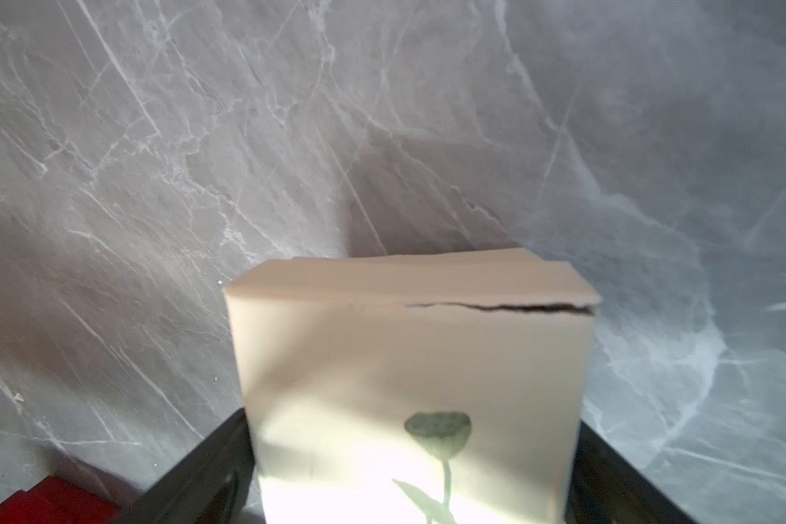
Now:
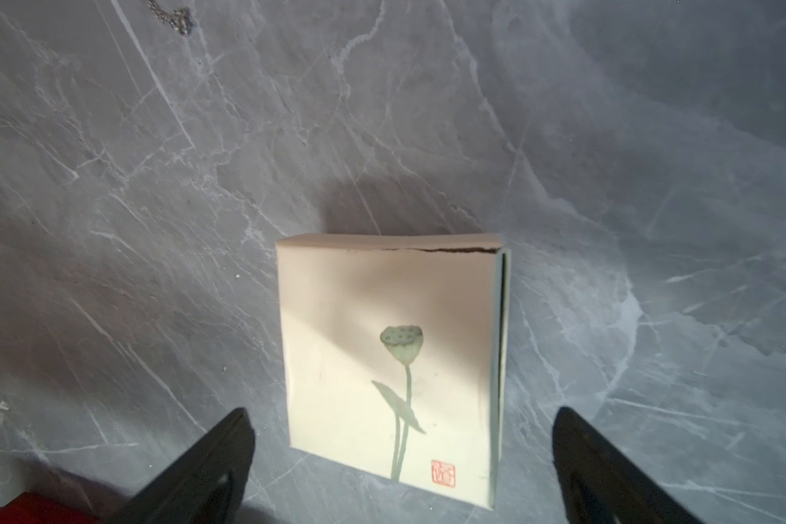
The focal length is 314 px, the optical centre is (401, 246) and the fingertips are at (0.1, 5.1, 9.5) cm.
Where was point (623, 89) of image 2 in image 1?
[729, 30]
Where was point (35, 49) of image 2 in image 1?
out of view
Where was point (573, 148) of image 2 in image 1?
[642, 122]
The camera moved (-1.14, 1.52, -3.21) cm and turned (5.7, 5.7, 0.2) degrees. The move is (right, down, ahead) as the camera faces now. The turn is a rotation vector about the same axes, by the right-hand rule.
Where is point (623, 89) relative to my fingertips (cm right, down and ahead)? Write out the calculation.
In image 1: (729, 30)
Lens distortion: small
Without the rotation = (729, 30) rotated by (-5.7, -5.7, -0.2) degrees = (654, 88)
Parallax in x = 654 - 623 = 31 px
Pixels from centre = 654 - 401 = 253 px
Depth = (focal length · move right - pixels from centre · move ahead) / parallax = (314 · (-1.14) - 253 · (-3.21)) / 31 = (-357.96 - (-812.13)) / 31 = 454.17 / 31 = 14.7 cm
Right of the camera ≈ 10.4 cm
Down from the camera ≈ -6.8 cm
Offset = (right, down, depth) - fingertips = (10.4, -6.8, 14.7) - (0.1, 5.1, 9.5) = (10.3, -11.9, 5.2) cm
If I closed now, would that point be between the fingertips? no
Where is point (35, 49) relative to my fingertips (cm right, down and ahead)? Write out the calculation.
In image 1: out of view, so can't triangulate
Estimated depth ≈ 15.9 cm
Right of the camera ≈ -18.7 cm
Down from the camera ≈ -9.3 cm
Offset = (right, down, depth) - fingertips = (-18.7, -9.3, 15.9) - (0.1, 5.1, 9.5) = (-18.8, -14.4, 6.4) cm
If I closed now, would that point be between the fingertips? no
